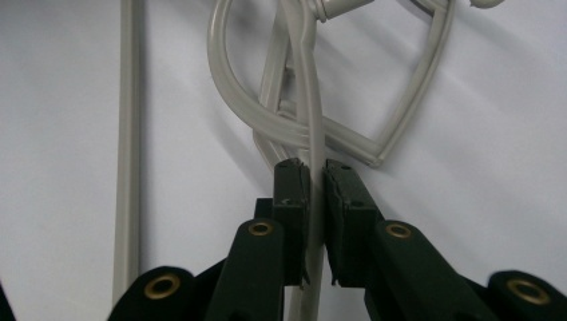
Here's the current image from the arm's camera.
camera proximity the spot at column 100, row 250 vs the spot at column 463, row 19 = spot at column 100, row 250
the spot at column 197, row 104 z-depth (mm) = 156
real distance the spot at column 225, row 222 to the spot at column 24, row 201 (mm) = 101
the spot at column 100, row 250 to the spot at column 80, row 82 dist (mm) = 98
the spot at column 24, row 201 distance from viewpoint (mm) = 141
estimated depth of the spot at column 225, row 222 (mm) = 133
the spot at column 80, row 82 camera depth (mm) = 165
the spot at column 86, row 177 z-depth (mm) = 144
